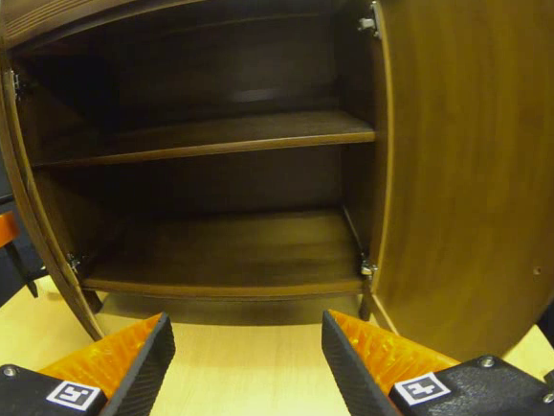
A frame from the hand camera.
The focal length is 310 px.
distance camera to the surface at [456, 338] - 226 mm
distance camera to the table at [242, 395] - 398 mm
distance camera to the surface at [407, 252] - 333 mm
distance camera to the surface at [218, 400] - 387 mm
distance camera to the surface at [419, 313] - 302 mm
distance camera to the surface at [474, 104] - 177 mm
